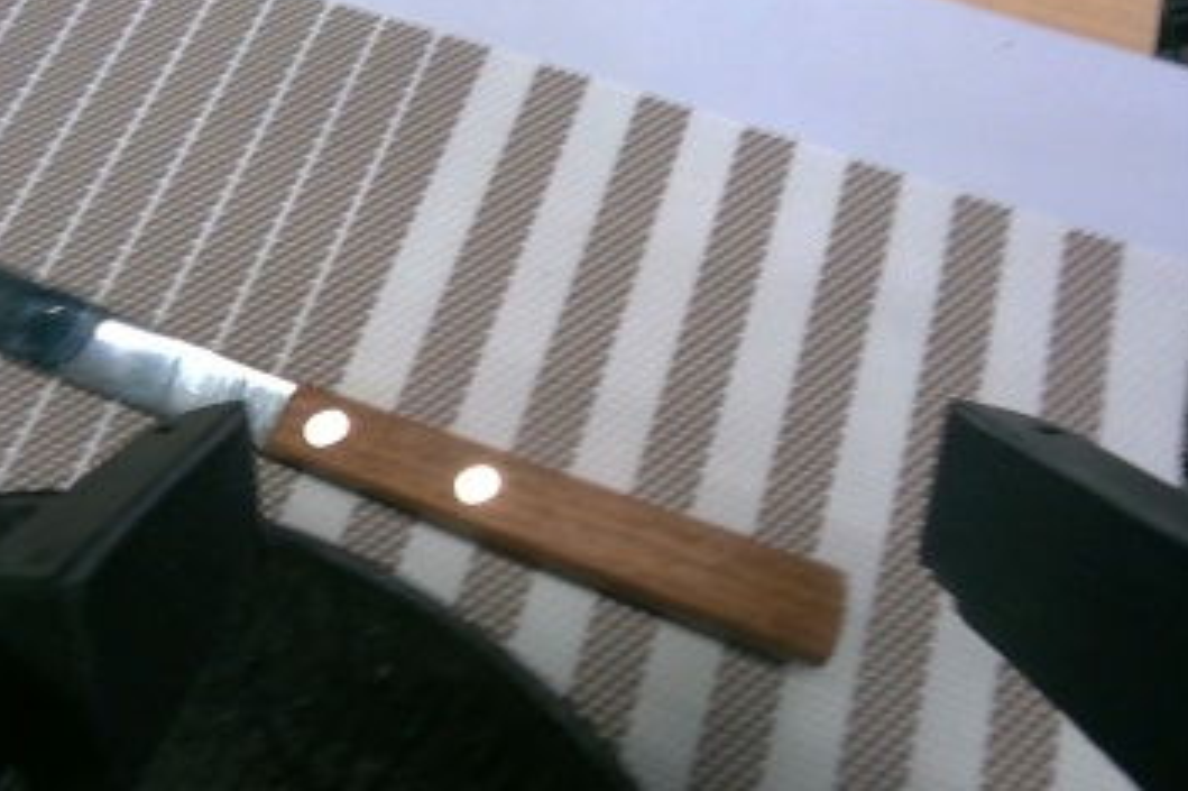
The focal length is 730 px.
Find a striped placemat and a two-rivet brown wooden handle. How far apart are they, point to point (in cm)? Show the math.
Striped placemat: pixel (624, 284), depth ≈ 14.1 cm
Two-rivet brown wooden handle: pixel (671, 563), depth ≈ 11.5 cm
Difference in the image plane ≈ 4.8 cm
Depth difference = 14.1 − 11.5 = 2.6 cm
Straight-line distance = √(difference in the image plane² + depth difference²) = √(4.8² + 2.6²) = 5.5 cm
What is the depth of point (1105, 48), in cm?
16.0
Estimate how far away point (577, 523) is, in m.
0.117
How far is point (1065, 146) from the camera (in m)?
0.152
